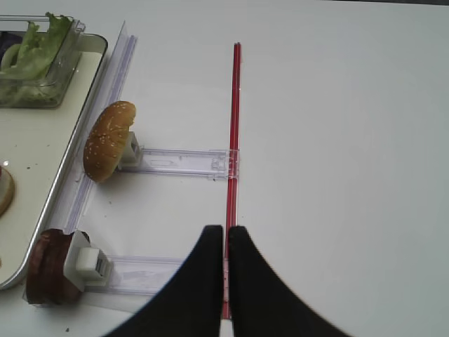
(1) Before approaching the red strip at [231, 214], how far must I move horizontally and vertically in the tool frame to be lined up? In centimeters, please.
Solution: right 0.7, then down 11.8
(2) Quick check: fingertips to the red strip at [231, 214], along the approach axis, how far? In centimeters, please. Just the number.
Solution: 22.2
